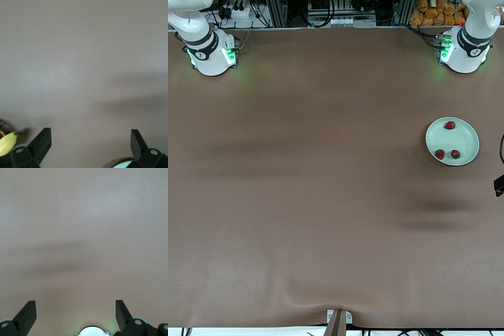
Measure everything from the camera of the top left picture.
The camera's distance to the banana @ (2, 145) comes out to 32.3 centimeters.
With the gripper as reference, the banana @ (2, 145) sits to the left.
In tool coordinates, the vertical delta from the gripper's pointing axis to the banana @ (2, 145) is 9.6 centimeters down.
